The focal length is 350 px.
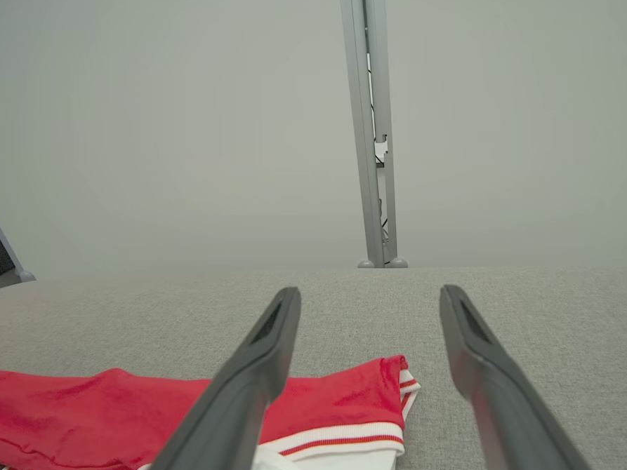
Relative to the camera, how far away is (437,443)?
19.7cm

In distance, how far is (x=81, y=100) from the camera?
806 millimetres

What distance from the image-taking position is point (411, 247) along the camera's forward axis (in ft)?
2.424

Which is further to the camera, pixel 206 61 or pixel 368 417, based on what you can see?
pixel 206 61

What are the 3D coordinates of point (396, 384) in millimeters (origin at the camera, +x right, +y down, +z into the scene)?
(53, 98, 215)

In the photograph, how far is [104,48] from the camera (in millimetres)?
749

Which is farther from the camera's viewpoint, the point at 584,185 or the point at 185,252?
the point at 185,252

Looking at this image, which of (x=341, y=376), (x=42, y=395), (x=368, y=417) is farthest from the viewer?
(x=42, y=395)

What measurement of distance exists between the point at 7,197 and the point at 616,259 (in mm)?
1416

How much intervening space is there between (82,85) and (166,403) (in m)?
0.773

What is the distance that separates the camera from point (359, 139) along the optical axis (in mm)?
681

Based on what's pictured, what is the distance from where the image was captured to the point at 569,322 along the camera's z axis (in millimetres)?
282

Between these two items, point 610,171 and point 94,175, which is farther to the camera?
point 94,175

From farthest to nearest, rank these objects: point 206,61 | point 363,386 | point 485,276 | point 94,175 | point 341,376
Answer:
point 94,175 > point 206,61 > point 485,276 > point 341,376 > point 363,386

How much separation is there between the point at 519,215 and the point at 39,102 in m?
1.032

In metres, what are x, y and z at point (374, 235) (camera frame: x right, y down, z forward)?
(0.132, 0.001, 0.745)

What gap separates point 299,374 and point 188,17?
0.679 m

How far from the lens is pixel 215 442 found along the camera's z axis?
62 millimetres

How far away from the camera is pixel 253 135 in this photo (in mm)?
733

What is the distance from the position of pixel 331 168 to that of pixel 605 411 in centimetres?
59.9

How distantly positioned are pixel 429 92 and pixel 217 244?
56.4cm

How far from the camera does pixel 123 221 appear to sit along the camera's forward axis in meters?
0.899

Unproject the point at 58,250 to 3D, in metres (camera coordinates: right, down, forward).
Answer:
(-0.659, 0.043, 0.991)
